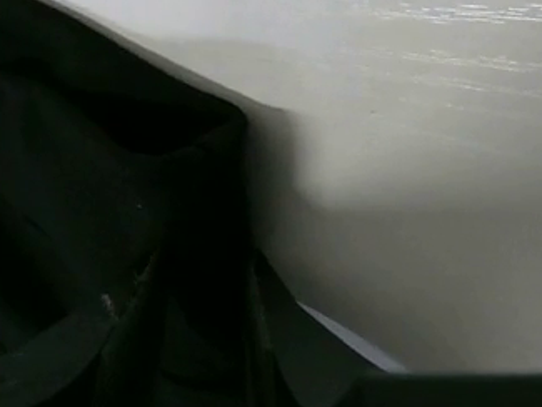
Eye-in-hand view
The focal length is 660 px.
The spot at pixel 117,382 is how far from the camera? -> 9.4 cm
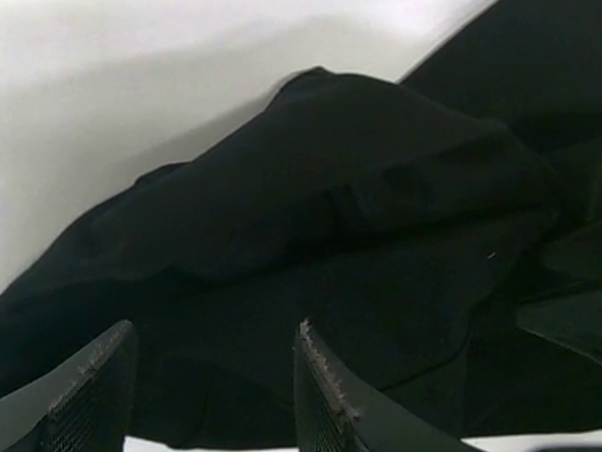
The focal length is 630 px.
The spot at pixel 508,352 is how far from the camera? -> 33.6 cm
